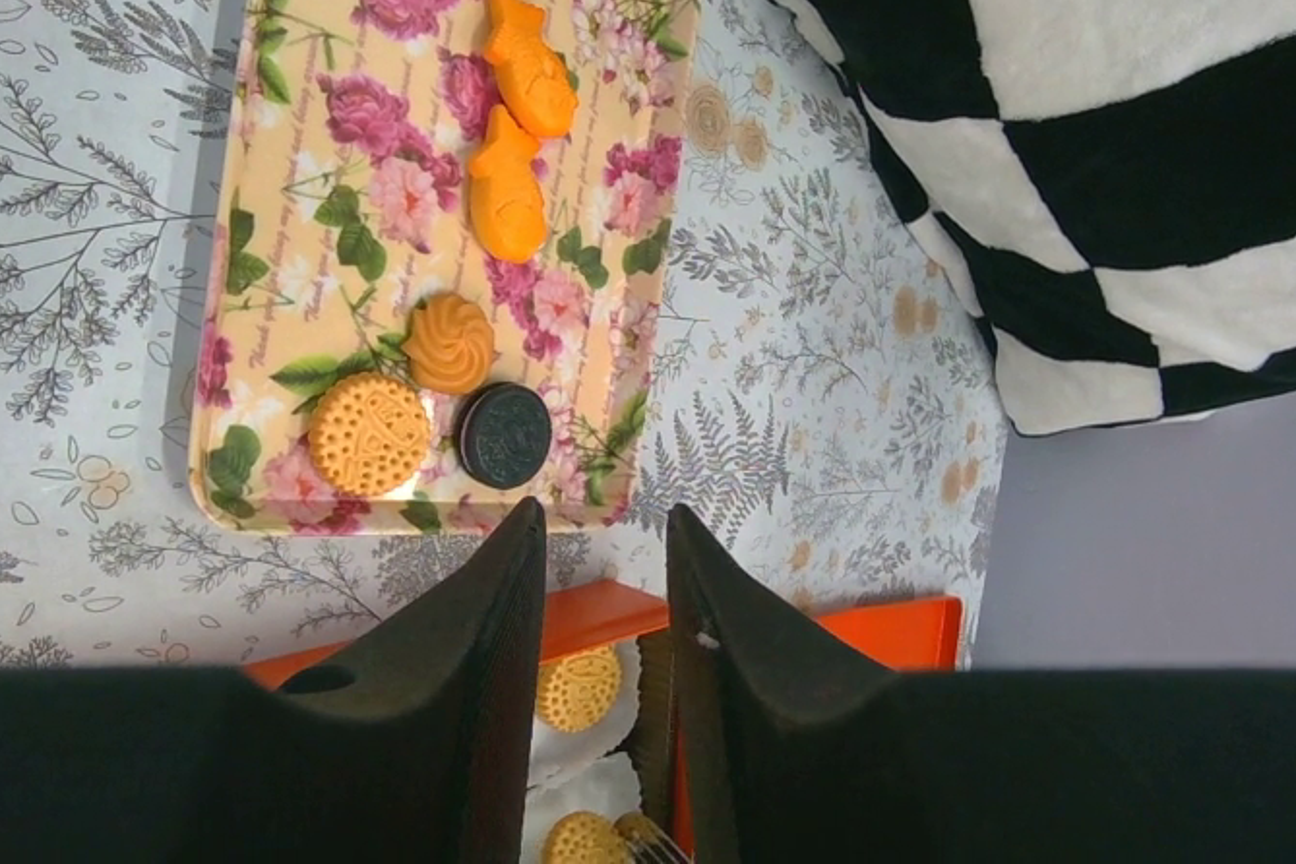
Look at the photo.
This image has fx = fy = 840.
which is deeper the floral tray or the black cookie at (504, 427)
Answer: black cookie
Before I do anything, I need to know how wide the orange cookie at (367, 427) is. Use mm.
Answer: 47
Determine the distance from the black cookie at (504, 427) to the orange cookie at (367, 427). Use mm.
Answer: 64
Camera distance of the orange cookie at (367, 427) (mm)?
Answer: 316
